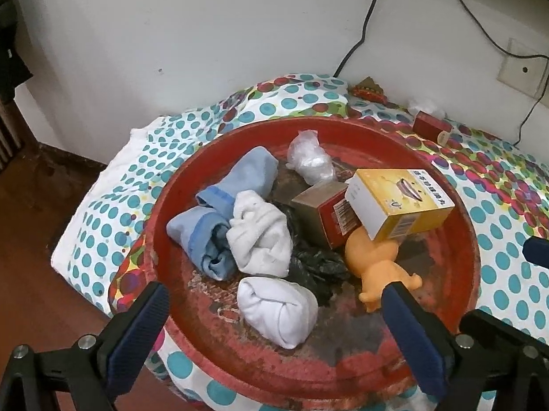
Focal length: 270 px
Which vertical edge of the frame is the closest one to the small red box near (429,125), right or left?
Answer:
Right.
Suppose a robot must pull the small red box near (429,125), not push it, so it ends up further off-centre in the image. Which side of the small red box near (429,125) should the gripper hold, right or left?
Answer:
Right.
Viewing this photo the right way up, on which side of the white rolled sock near (277,312) does the orange rubber toy appear: left or right?
Answer:
Right.
If the orange rubber toy and the white rolled sock near (277,312) swapped places, which way would the orange rubber toy have to move across the image, right or left?
Answer:
Left.
